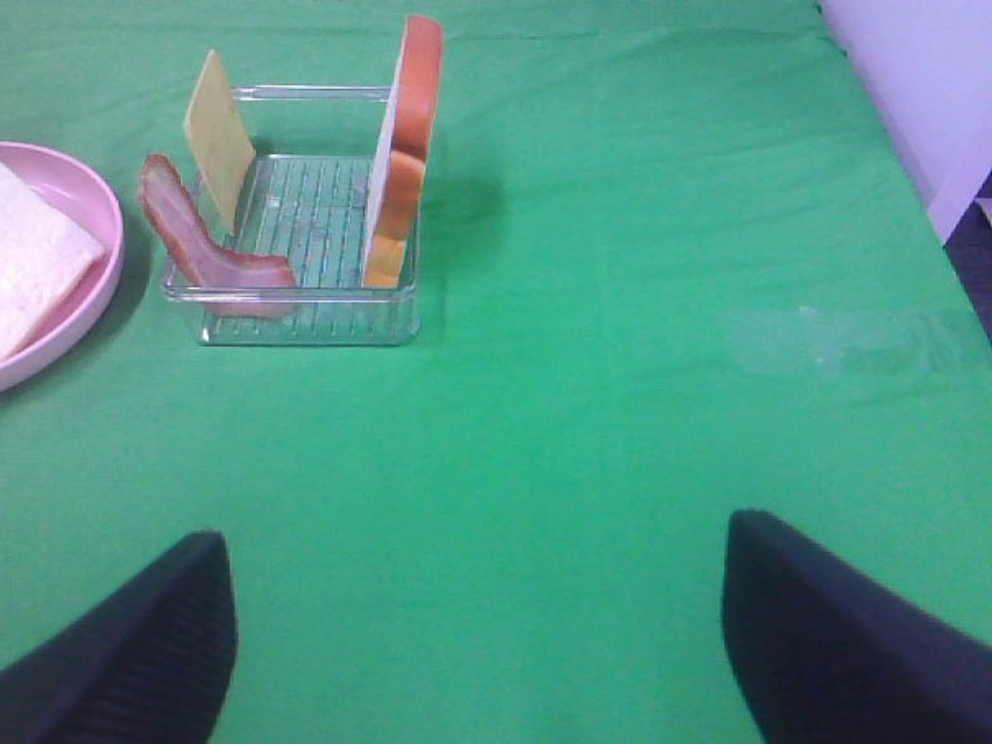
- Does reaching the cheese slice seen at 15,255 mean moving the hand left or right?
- Left.
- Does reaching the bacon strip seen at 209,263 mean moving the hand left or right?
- Left.
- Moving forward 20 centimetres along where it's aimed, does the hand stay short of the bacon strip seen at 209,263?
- Yes.
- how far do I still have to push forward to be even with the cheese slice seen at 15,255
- Roughly 36.4 centimetres.
